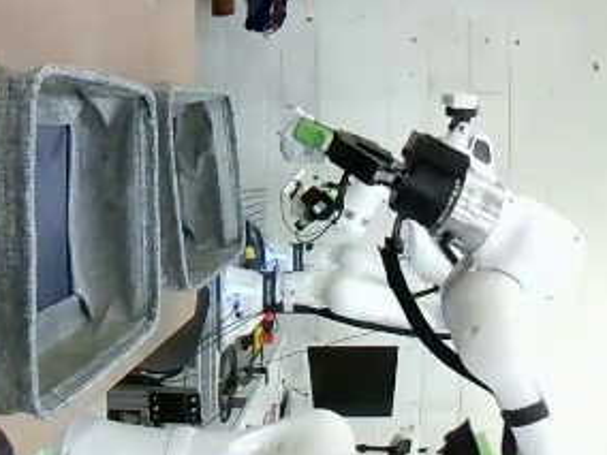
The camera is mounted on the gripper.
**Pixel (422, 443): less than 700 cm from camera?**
yes

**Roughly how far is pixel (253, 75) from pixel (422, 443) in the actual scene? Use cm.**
~201.2 cm

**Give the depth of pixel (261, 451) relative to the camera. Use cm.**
~98.2 cm

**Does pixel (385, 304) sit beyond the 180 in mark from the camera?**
no

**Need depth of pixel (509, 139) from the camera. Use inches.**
~141.4 in

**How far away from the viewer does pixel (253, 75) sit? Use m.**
~3.698 m

